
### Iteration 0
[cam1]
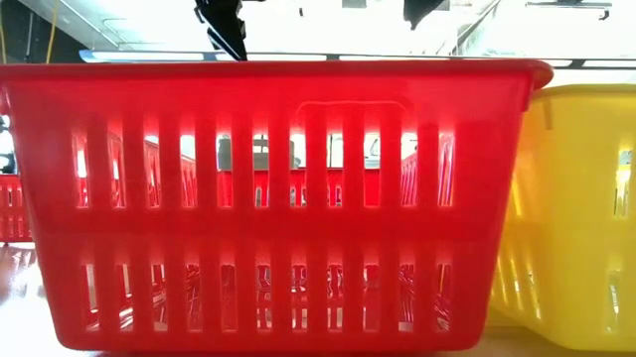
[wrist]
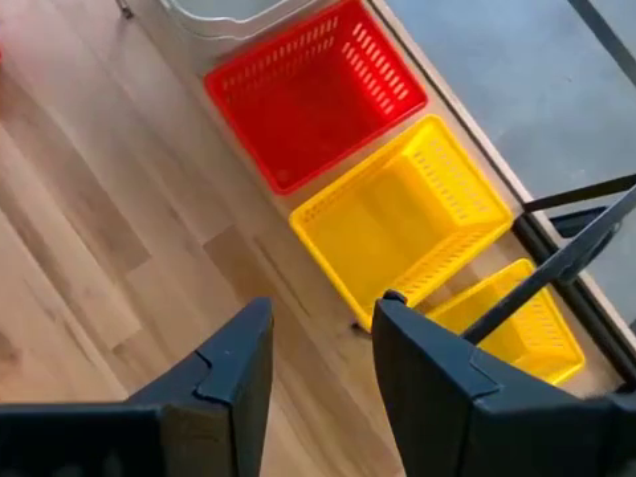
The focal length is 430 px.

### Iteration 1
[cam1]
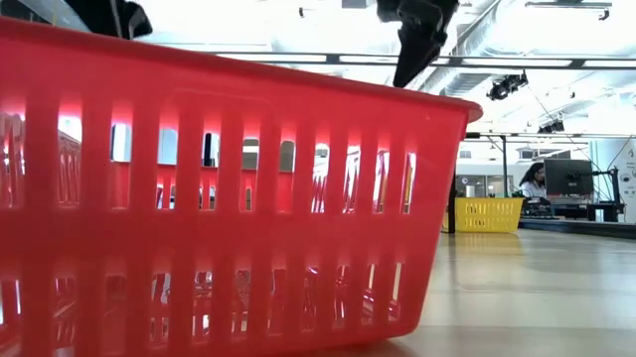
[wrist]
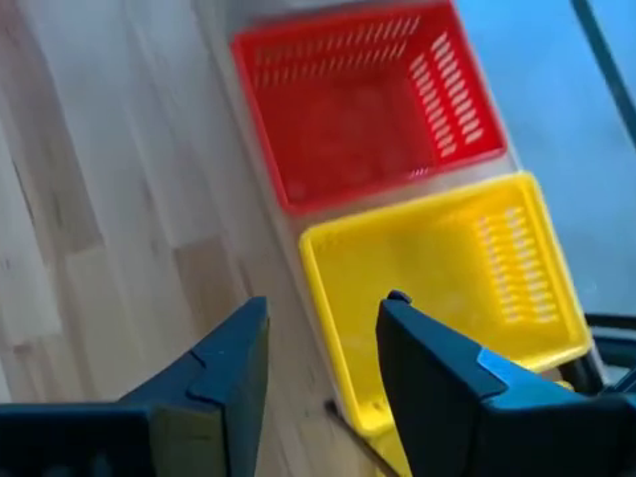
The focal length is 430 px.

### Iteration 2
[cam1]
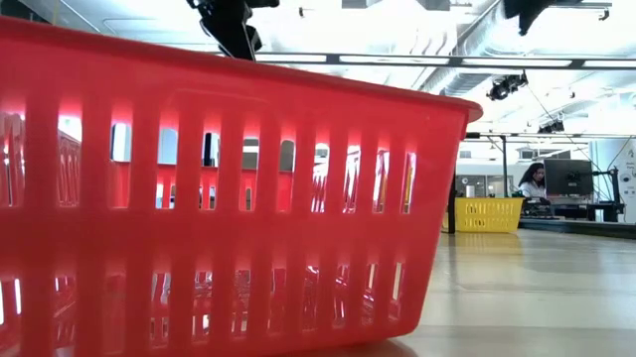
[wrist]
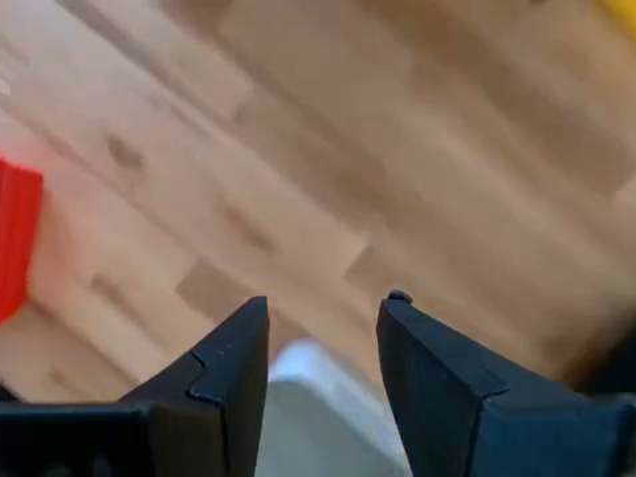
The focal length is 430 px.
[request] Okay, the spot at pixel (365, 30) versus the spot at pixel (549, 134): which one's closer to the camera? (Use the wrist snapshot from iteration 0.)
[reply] the spot at pixel (365, 30)
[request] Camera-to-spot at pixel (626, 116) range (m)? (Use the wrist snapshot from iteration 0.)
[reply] 1.545 m
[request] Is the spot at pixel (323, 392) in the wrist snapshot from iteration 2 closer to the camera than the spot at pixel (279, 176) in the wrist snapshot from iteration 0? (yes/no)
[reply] yes
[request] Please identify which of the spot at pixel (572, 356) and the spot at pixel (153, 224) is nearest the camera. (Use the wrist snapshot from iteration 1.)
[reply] the spot at pixel (572, 356)
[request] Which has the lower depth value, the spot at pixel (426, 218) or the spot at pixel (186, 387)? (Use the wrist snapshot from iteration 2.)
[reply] the spot at pixel (186, 387)
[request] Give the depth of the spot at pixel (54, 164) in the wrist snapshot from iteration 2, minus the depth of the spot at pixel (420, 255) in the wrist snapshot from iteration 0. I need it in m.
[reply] -0.068 m
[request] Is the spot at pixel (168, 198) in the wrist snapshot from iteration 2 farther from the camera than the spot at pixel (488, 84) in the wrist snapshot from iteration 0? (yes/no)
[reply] no
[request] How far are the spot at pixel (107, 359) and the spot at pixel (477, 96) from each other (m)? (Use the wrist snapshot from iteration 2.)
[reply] 0.365 m
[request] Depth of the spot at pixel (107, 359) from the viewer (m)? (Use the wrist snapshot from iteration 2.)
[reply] 0.362 m
